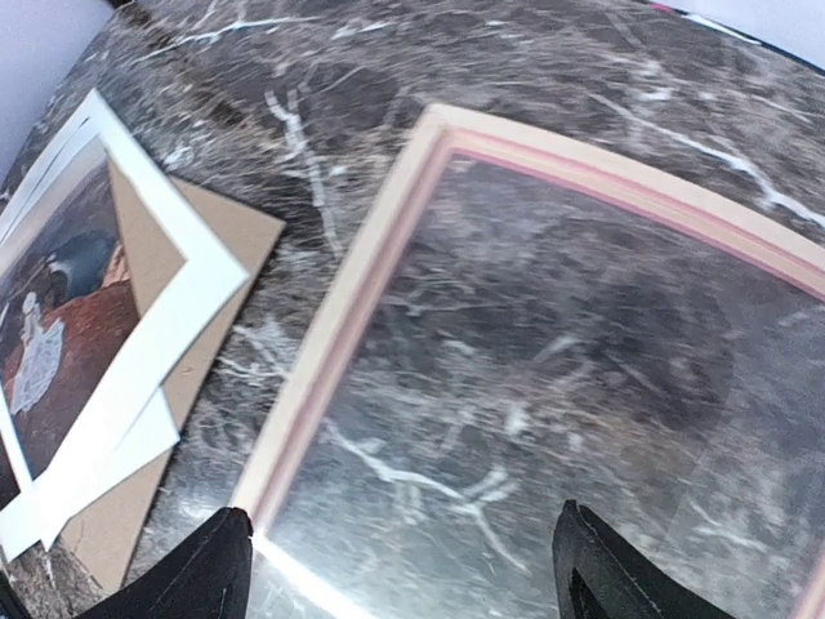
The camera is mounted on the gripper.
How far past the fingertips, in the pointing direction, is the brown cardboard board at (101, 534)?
around 0.09 m
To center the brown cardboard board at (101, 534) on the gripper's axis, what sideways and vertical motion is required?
left: 0.22 m, down: 0.17 m
